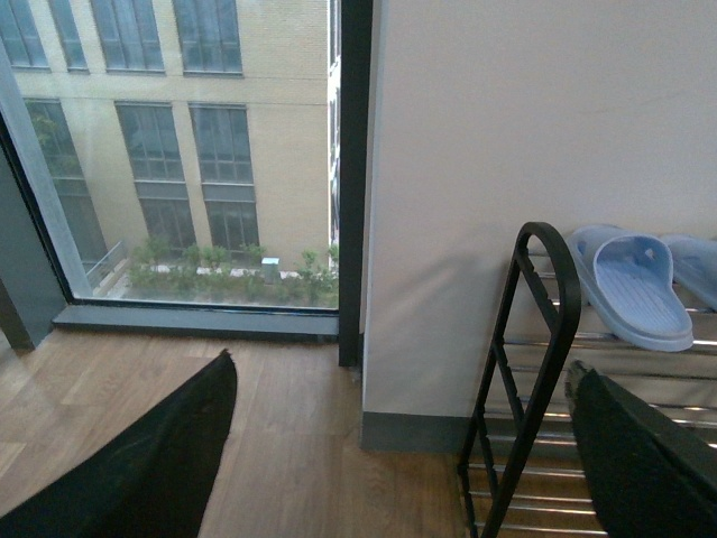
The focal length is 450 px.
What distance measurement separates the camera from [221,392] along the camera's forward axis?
3.51 inches

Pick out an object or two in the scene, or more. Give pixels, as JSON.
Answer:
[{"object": "shoe rack", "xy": [538, 325]}]

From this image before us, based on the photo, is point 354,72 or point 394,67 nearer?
point 394,67

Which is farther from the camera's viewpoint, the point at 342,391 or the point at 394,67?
the point at 342,391

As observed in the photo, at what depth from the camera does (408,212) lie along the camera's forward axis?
59.8 centimetres

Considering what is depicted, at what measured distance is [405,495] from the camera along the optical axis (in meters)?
0.80

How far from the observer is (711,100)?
0.50 m

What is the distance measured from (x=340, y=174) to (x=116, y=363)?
0.76 m

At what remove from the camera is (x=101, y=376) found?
3.457ft

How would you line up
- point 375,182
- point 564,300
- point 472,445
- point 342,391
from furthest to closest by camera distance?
point 342,391
point 472,445
point 375,182
point 564,300

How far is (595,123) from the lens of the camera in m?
0.53

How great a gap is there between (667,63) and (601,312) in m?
0.28

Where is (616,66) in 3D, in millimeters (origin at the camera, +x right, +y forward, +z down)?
(283, 490, -222)

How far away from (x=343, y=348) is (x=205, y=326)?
394mm

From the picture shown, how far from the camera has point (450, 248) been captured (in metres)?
0.62

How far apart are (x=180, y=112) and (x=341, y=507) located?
831 mm

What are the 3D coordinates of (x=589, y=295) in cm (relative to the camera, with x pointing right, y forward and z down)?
(25.0, 48.1, 2.8)

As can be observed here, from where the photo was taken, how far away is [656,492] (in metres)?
0.07
